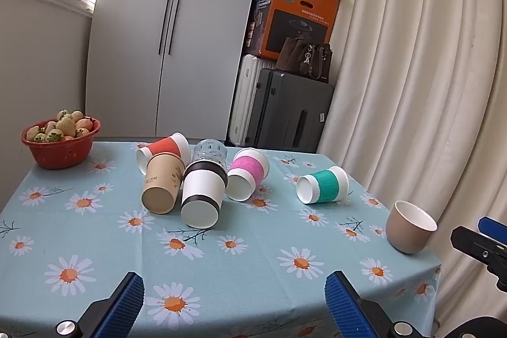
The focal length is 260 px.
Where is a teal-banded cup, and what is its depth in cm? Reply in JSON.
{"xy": [327, 185], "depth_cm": 47.6}
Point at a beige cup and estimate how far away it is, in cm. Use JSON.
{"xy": [409, 227], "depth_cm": 37.6}
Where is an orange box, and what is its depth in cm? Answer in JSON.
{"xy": [287, 8], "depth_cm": 115.5}
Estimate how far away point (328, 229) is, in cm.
43.8
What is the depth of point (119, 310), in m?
0.08
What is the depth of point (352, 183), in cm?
63.9
